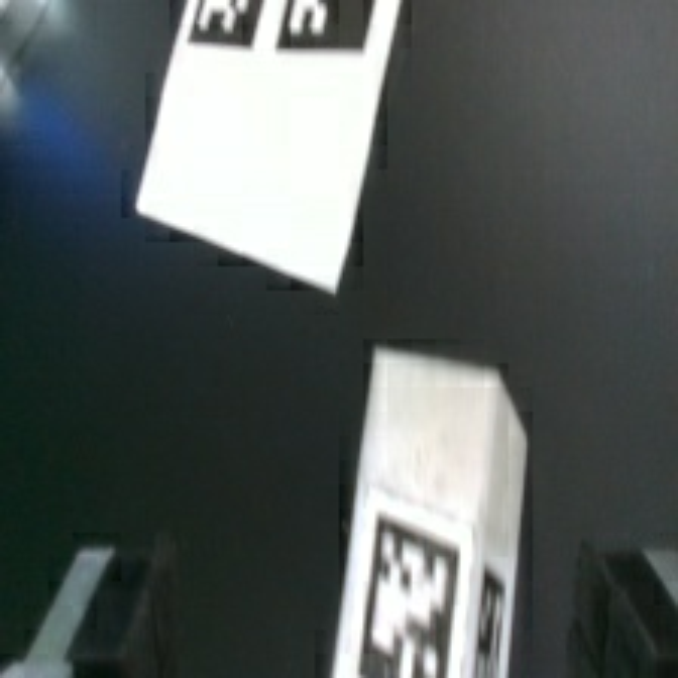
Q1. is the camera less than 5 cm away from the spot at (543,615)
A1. nope

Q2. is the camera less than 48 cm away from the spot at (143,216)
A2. yep

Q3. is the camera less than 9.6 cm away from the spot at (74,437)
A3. nope

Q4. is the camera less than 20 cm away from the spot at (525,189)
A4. yep

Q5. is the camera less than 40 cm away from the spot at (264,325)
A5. yep

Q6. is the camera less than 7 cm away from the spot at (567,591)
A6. nope

